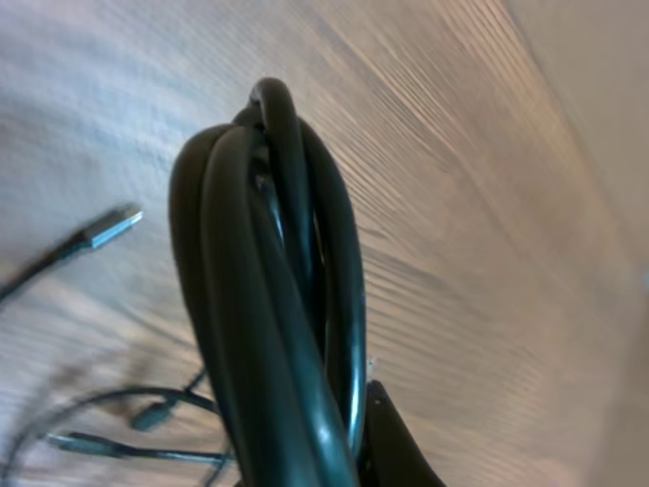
Query: Give the 3D distance separating point (434, 119) and point (617, 357).
A. 60.7 centimeters B. 30.9 centimeters
Result: A
Query: Please determine how far apart point (199, 87) and point (261, 311) are.
A. 145.8 centimeters B. 41.6 centimeters C. 77.9 centimeters D. 22.2 centimeters
Result: D
Query: what depth is point (578, 298) at
A. 58.1 centimeters B. 31.5 centimeters C. 107.2 centimeters
Result: A
Query: How far away does point (183, 238) sit from the point where this was shot?
A. 1.5 centimeters B. 3.1 centimeters C. 6.3 centimeters D. 13.0 centimeters
Result: C
Query: I'm trying to figure out if point (434, 119) or point (261, 311) is closer to the camera. Which?
A. point (434, 119) B. point (261, 311)
Result: B
Query: Depth reading at point (617, 357)?
A. 35.1 centimeters B. 70.6 centimeters C. 141.8 centimeters
Result: B
Query: I want to know how far point (199, 87) is from the camera.
A. 24.6 centimeters B. 5.7 centimeters C. 15.1 centimeters D. 9.3 centimeters
Result: A
